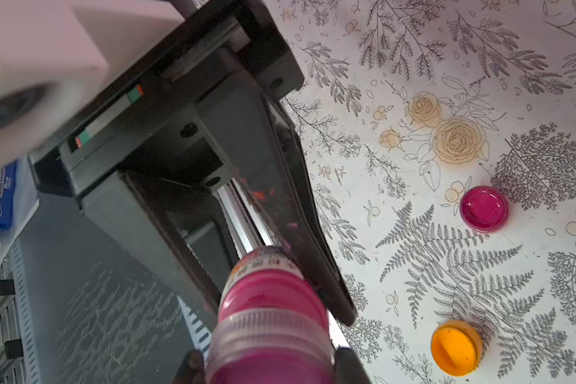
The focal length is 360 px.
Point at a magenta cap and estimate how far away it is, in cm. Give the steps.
Location: (485, 204)
Endpoints: (484, 186), (484, 232)
Apparent size = 232 − 186 = 46 px
Physical size ≈ 3.2 cm
Depth = focal length × physical size ÷ apparent size = 360 × 3.2 ÷ 46 = 25.0 cm
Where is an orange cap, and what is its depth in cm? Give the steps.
Location: (455, 344)
Endpoints: (456, 320), (456, 375)
Apparent size = 375 − 320 = 55 px
Physical size ≈ 4.0 cm
Depth = focal length × physical size ÷ apparent size = 360 × 4.0 ÷ 55 = 26.2 cm
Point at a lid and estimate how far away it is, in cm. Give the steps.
Location: (268, 367)
Endpoints: (206, 366), (332, 366)
Apparent size = 332 − 206 = 126 px
Physical size ≈ 3.0 cm
Depth = focal length × physical size ÷ apparent size = 360 × 3.0 ÷ 126 = 8.6 cm
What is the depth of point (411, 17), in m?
0.331
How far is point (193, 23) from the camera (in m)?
0.110
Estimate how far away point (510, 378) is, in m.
0.266
